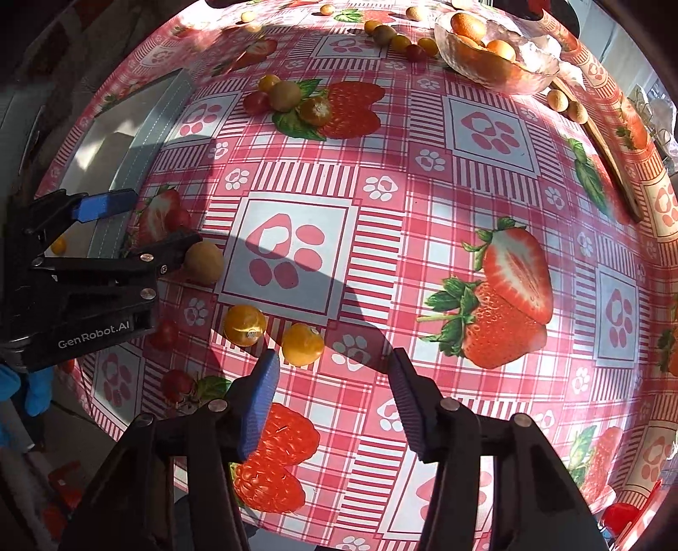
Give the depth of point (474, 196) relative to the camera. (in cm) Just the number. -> 13.6
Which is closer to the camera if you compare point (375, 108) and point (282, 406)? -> point (282, 406)
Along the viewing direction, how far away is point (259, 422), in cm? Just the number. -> 8.1
